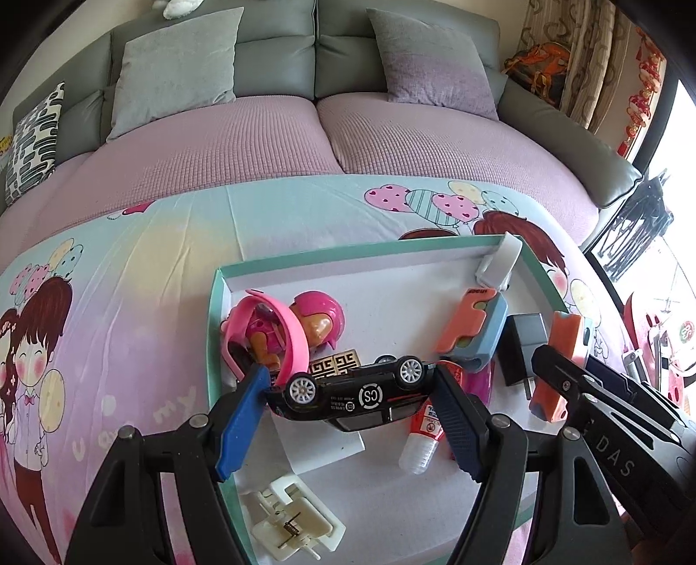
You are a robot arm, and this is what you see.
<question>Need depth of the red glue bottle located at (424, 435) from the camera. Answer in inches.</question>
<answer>Approximately 5.5 inches.</answer>
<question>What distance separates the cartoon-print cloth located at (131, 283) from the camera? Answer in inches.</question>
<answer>Approximately 7.8 inches.</answer>
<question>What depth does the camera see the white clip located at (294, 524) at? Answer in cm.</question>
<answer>Approximately 9.1 centimeters.</answer>
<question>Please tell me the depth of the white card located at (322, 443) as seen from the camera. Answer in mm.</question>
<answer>Approximately 127 millimeters.</answer>
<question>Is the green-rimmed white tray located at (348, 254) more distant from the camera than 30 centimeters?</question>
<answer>No.</answer>
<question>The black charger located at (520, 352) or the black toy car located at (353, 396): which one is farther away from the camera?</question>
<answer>The black charger.</answer>
